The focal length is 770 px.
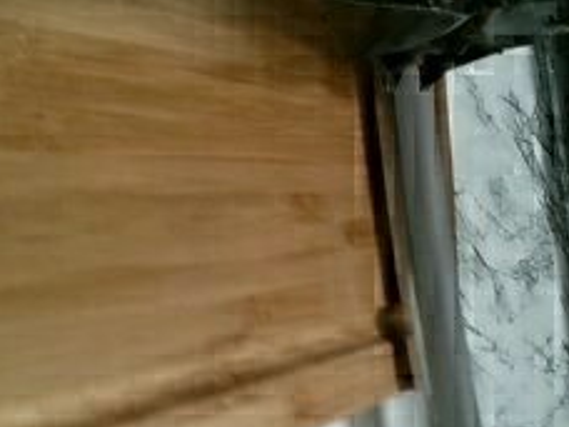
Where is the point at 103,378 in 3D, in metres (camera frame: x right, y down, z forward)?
(-0.032, 0.029, 0.136)

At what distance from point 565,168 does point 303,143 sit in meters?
0.23

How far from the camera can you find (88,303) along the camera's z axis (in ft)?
0.44

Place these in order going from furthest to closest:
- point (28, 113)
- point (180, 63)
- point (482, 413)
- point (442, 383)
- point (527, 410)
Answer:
point (527, 410) > point (482, 413) > point (442, 383) > point (180, 63) > point (28, 113)

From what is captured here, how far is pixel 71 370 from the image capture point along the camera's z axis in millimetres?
131

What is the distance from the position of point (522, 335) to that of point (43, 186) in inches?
9.38

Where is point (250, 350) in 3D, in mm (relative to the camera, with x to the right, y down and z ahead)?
(-7, 29, 164)

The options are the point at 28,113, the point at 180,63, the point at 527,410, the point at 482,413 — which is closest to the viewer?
the point at 28,113

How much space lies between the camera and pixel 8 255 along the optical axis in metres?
0.12

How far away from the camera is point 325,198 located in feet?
0.63

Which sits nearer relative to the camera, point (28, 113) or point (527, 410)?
point (28, 113)

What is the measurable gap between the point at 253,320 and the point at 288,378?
0.054 feet

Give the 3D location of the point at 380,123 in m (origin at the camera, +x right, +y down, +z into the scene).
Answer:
(0.026, -0.024, 0.206)

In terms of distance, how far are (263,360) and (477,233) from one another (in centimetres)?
15.7

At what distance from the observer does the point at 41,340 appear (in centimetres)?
12.7

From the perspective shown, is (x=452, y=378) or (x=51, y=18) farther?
(x=452, y=378)

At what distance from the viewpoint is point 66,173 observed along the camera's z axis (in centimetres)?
13.6

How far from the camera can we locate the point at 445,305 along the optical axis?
199mm

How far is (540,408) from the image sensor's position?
32.1cm

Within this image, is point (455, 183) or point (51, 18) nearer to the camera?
point (51, 18)

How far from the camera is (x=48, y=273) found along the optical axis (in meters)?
0.13

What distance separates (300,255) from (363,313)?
0.092ft
